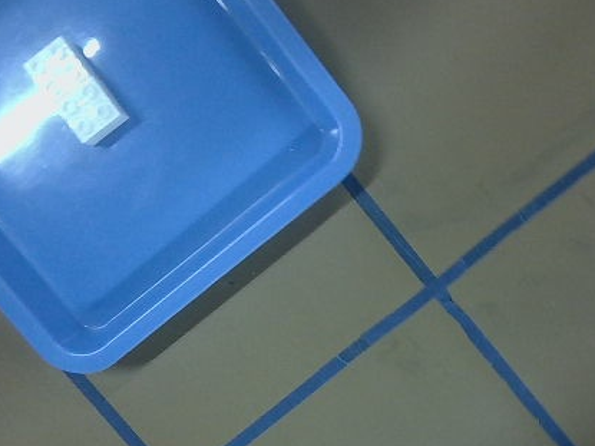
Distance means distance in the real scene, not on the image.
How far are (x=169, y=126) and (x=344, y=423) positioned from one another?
0.242 m

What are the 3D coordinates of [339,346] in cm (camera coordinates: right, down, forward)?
(2.9, 8.8, 46.9)

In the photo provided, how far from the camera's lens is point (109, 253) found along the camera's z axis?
0.477 meters

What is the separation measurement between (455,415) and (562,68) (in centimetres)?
25.3

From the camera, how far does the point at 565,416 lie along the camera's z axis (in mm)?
460

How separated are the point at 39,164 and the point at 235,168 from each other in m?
0.136

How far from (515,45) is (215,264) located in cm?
25.0

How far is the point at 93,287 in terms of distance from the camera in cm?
47.9

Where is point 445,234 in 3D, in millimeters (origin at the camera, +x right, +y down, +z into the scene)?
(103, 8, 461)

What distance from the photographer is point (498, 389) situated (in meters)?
0.462

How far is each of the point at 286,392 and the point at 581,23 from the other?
1.068 ft

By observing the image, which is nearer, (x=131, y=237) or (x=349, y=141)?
(x=349, y=141)

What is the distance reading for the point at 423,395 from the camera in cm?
46.6

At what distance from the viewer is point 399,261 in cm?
46.4

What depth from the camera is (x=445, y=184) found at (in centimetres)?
45.9

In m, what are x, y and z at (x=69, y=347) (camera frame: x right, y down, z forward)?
(-0.153, 0.084, 0.455)

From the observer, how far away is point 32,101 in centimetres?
47.7

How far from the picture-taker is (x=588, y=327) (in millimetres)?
456

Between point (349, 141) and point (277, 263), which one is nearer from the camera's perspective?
point (349, 141)

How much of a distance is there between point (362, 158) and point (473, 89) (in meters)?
0.089
